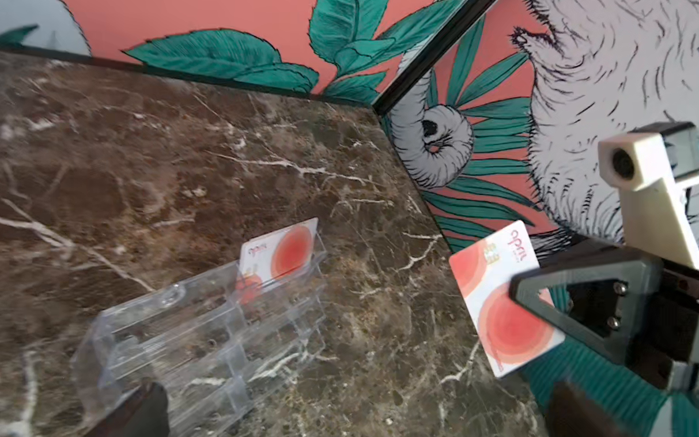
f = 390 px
From where the picture was taken, the red-orange circle at pixel 492,319 is about 25.7 cm away.
A string stretched from the red-orange circle at pixel 492,319 to the point at 552,193 would measure 52.1 cm.
In camera coordinates, the point at 500,68 has a depth of 72.3 cm.
The point at 537,320 is at a depth of 26.0 cm.
